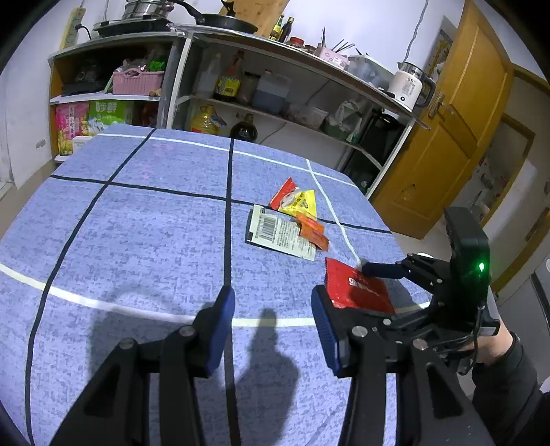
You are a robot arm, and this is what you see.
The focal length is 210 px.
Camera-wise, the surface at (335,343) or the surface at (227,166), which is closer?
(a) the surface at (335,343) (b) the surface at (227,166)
(a) the surface at (335,343)
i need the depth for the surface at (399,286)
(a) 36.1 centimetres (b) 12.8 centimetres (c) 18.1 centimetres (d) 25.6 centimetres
(d) 25.6 centimetres
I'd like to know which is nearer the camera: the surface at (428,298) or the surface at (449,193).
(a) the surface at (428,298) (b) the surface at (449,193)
(a) the surface at (428,298)
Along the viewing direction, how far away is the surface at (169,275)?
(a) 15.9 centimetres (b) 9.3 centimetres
(a) 15.9 centimetres
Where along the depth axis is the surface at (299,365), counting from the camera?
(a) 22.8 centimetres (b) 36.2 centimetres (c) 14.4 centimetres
(c) 14.4 centimetres
